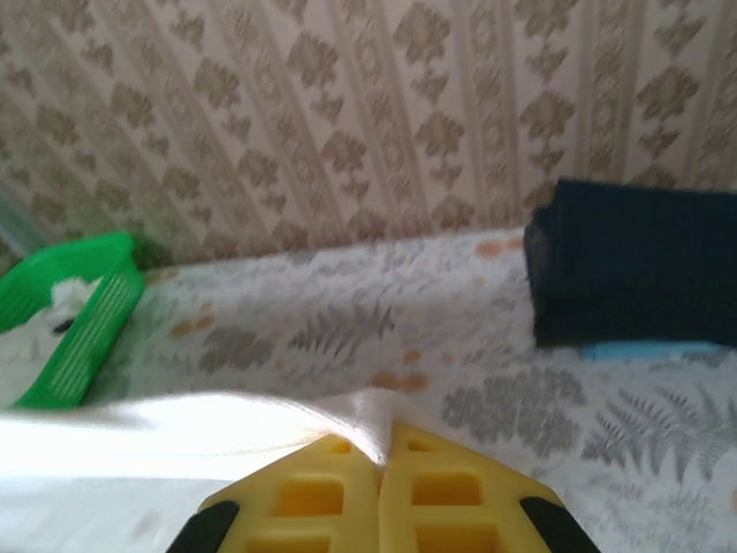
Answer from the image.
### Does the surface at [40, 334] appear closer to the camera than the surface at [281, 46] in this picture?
Nope.

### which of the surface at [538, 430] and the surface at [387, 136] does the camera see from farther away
The surface at [387, 136].

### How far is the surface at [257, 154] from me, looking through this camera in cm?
It's about 68 cm away.

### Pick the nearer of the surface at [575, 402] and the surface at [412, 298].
The surface at [575, 402] is in front.

